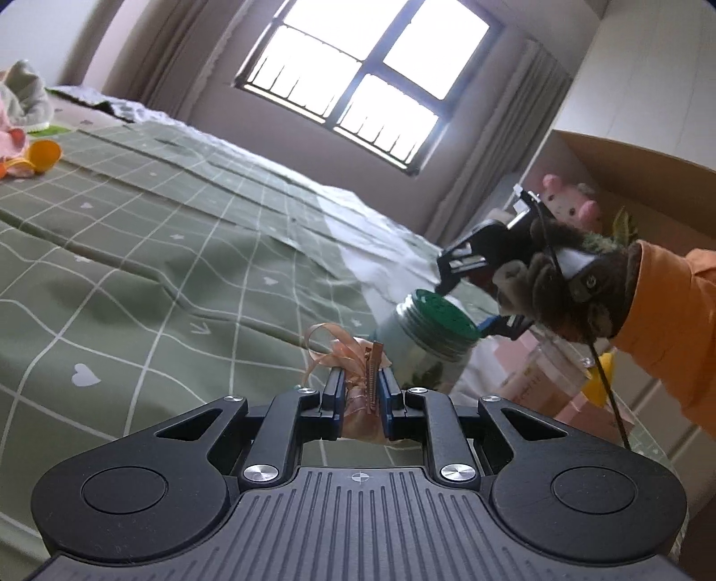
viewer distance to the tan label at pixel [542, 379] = 28.8 cm.
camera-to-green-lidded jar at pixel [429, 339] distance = 22.9 cm.
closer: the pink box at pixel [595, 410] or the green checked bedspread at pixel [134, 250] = The green checked bedspread.
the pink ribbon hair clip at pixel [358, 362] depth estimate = 14.3 cm.
